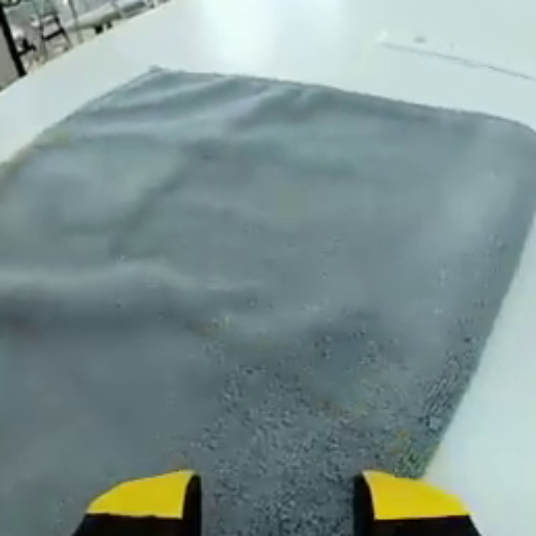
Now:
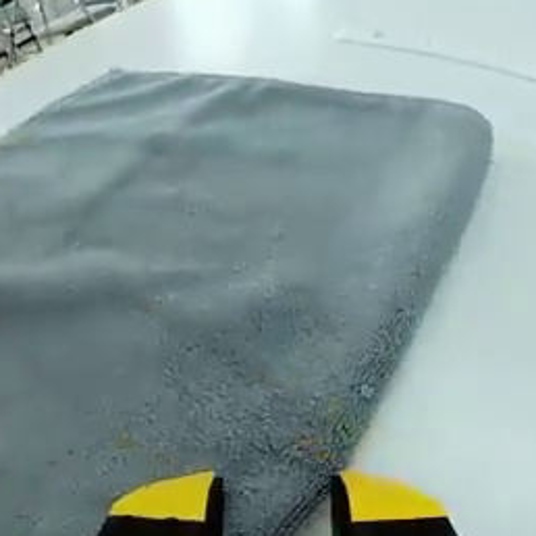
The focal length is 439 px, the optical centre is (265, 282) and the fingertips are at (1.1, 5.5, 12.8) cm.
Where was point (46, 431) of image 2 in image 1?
[93, 452]
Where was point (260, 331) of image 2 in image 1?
[324, 356]
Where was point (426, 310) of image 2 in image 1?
[489, 337]
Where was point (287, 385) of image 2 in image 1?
[353, 415]
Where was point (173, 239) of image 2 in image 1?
[226, 254]
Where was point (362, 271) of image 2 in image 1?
[425, 295]
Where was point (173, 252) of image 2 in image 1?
[227, 268]
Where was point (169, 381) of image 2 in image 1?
[229, 405]
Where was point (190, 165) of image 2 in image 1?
[241, 172]
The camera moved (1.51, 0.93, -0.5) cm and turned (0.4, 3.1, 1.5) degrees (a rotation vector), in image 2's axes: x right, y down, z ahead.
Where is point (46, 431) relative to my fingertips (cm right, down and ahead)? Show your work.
Match in image 1: (93, 452)
Lens distortion: significant, but it mostly cancels in the depth
With the camera's turn undone = (93, 452) rotated by (-0.4, -3.1, -1.5) degrees = (69, 464)
Disparity in y = 464 - 431 = 33 px
Pixels from centre = 464 - 282 = 182 px
Depth = (focal length * move down - pixels from centre * move ahead) / disparity = (439 * 0.93 - 182 * (-0.5)) / 33 = (408.27 - (-91)) / 33 = 499.27 / 33 = 15.1 cm
Right of the camera: about -8.6 cm
Down from the camera: about 5.9 cm
From the fingertips = (right, down, depth) - fingertips = (-8.6, 5.9, 15.1) - (1.1, 5.5, 12.8) = (-9.7, 0.4, 2.3) cm
Between the fingers? no
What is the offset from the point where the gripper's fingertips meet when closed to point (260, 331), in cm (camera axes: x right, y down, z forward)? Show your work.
Match in image 1: (324, 356)
Lens distortion: small
With the camera's turn undone = (324, 356) rotated by (-0.4, -3.1, -1.5) degrees = (302, 357)
Disparity in x = 302 - 260 = 42 px
Pixels from centre = 302 - 265 = 37 px
Depth = (focal length * move right - pixels from centre * move ahead) / disparity = (439 * 1.51 - 37 * (-0.5)) / 42 = (662.89 - (-18.5)) / 42 = 681.39 / 42 = 16.2 cm
Right of the camera = (x - centre x) * depth / focal length = (260 - 265) * 16.2 / 439 = -0.2 cm
Down from the camera = (y - centre y) * depth / focal length = (331 - 282) * 16.2 / 439 = 1.8 cm
From the fingertips = (right, down, depth) - fingertips = (-0.2, 1.8, 16.2) - (1.1, 5.5, 12.8) = (-1.3, -3.7, 3.4) cm
Between the fingers? no
